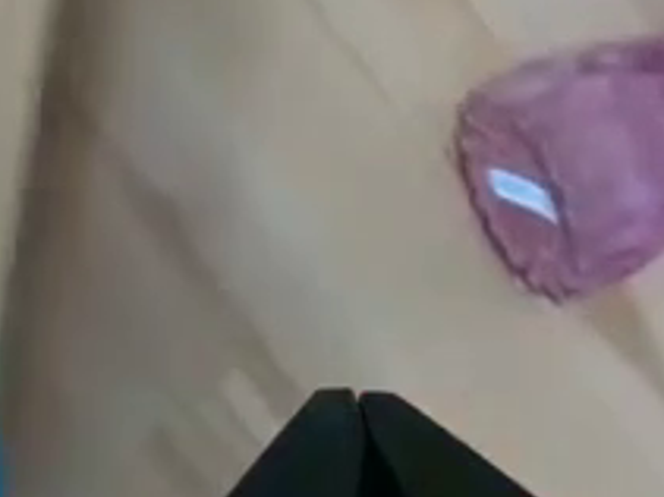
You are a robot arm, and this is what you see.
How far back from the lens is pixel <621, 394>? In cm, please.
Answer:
33.0 centimeters
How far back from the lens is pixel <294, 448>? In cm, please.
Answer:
8.9 centimeters
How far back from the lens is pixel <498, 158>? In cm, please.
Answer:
29.9 centimeters
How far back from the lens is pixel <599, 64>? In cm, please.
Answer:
29.1 centimeters
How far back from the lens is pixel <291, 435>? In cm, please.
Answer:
9.1 centimeters
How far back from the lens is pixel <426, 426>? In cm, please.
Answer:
9.7 centimeters
